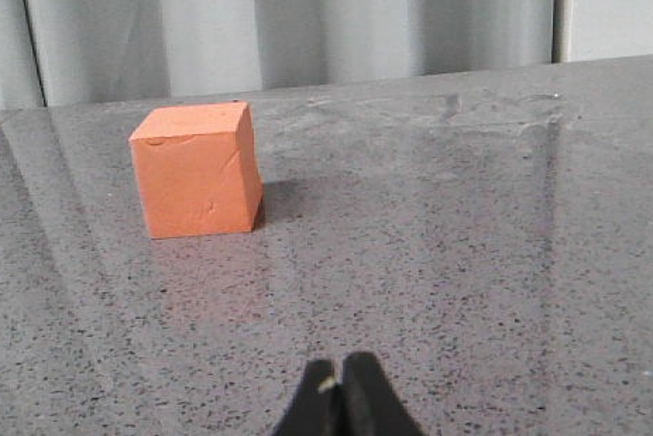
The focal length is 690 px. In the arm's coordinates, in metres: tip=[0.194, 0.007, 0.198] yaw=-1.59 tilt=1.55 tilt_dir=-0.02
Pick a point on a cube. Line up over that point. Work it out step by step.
Cube: at (193, 151)
Going straight down, the gripper lands: below the image
Gap right in the image ≈ -0.083 m
Gap up in the image ≈ 0.260 m
Image right, in the arm's axes = (cos(yaw), sin(yaw)) = (cos(-1.59), sin(-1.59)) = (-0.019, -1.000)
Image up, in the arm's axes = (-sin(yaw), cos(yaw)) = (1.000, -0.019)
Move = gap right · image right + gap up · image up = -0.083 · (-0.019, -1.000) + 0.260 · (1.000, -0.019) = (0.262, 0.078) m
New position = tip + move = (0.194, 0.007) + (0.262, 0.078) = (0.456, 0.085) m
Length of the move = √(0.262² + 0.078²) = 0.273 m
Lined up already (within 0.02 m)? 0.273 ≥ 0.02, so no
